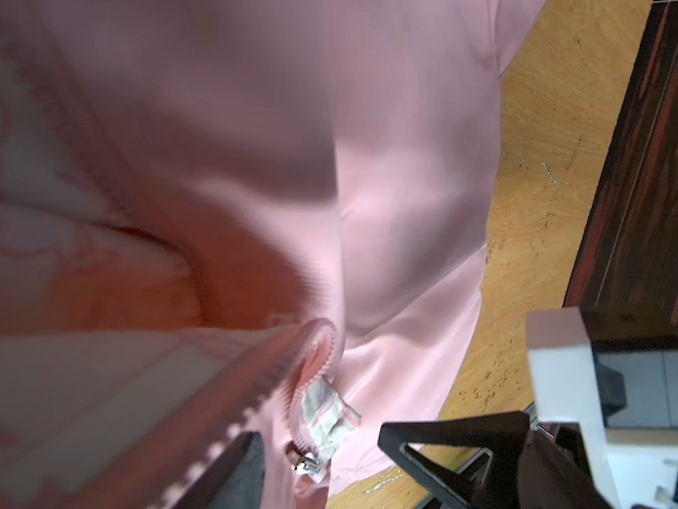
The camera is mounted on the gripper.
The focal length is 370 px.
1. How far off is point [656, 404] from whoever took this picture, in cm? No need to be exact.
10 centimetres
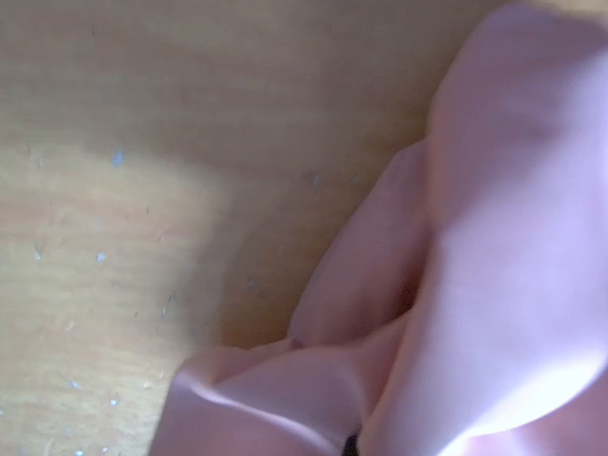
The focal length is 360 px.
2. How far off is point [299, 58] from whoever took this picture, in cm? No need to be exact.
19 centimetres
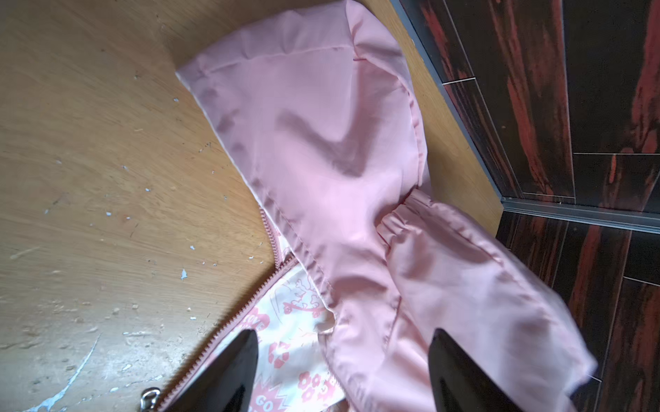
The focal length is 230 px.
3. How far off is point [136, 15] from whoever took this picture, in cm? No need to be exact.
16 centimetres
